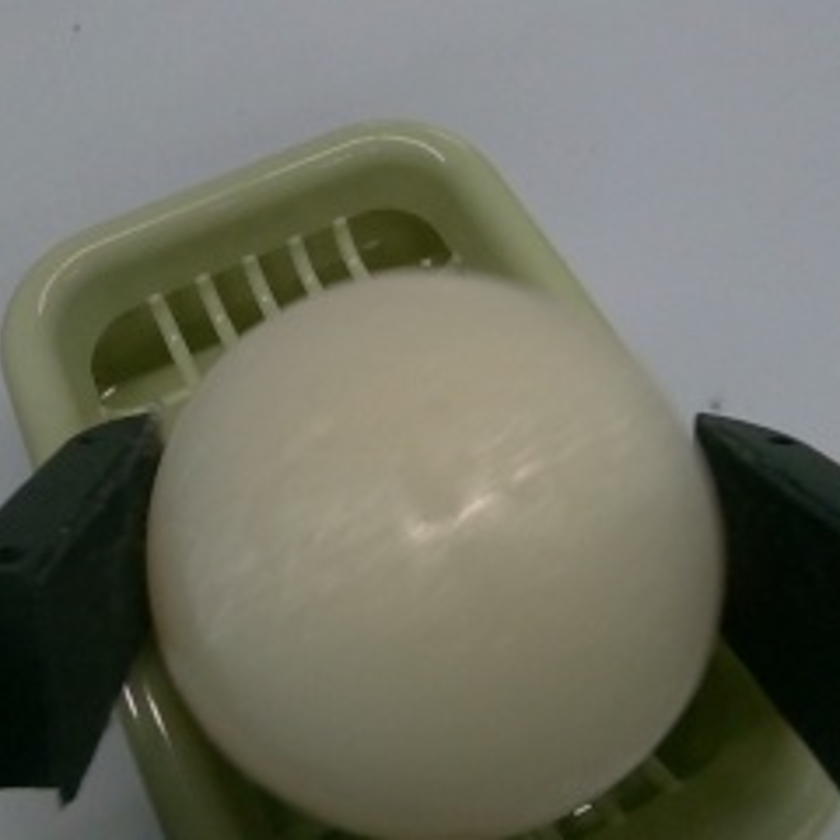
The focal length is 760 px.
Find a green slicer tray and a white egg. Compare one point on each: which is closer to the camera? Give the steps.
Green slicer tray: at (379, 201), depth ~ 13.4 cm
White egg: at (435, 551), depth ~ 7.2 cm
Compare the depths: 7.2 < 13.4
Closer: white egg
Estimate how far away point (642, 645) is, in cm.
7.5
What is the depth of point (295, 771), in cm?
7.2
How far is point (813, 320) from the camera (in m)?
0.149
